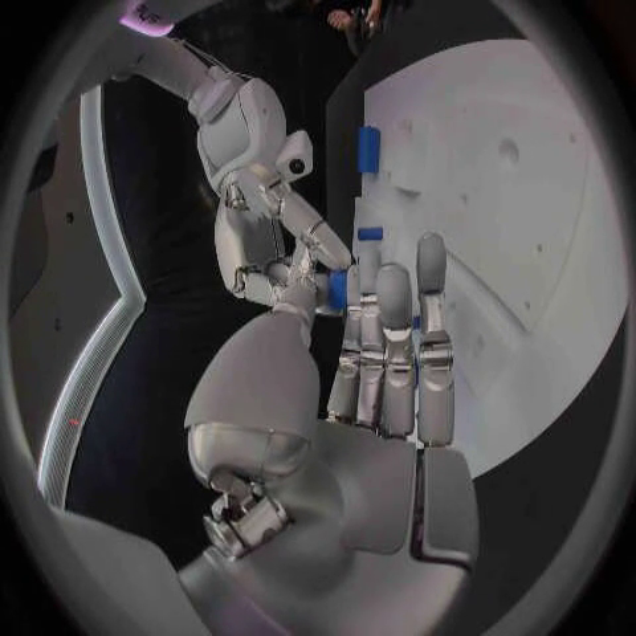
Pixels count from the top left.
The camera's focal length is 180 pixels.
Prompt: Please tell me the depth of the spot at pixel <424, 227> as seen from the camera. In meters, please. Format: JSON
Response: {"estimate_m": 0.159}

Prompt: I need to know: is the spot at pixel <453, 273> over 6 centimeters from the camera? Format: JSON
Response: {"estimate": true}

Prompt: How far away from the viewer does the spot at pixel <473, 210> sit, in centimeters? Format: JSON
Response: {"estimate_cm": 9.7}

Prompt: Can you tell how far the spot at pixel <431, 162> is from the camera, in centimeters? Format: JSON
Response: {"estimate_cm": 12.8}

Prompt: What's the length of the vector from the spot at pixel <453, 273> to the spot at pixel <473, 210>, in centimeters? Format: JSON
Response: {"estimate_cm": 4.7}

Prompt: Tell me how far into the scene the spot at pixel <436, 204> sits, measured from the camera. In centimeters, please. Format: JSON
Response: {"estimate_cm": 13.6}

